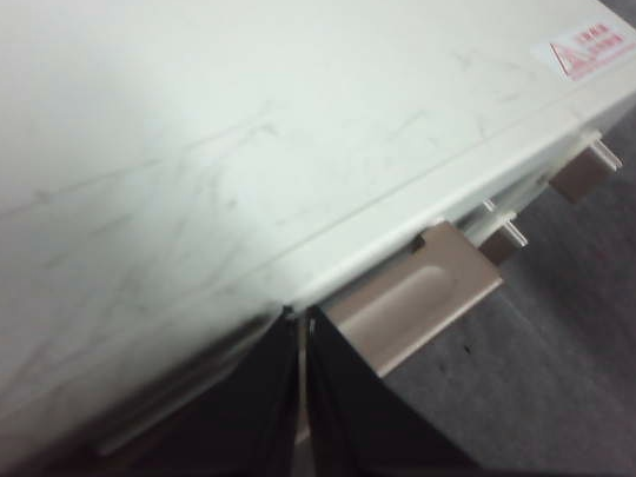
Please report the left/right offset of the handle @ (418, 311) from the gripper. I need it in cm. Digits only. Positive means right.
3.3

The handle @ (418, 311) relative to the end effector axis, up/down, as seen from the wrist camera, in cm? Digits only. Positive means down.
1.3

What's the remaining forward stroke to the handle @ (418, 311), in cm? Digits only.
1.6

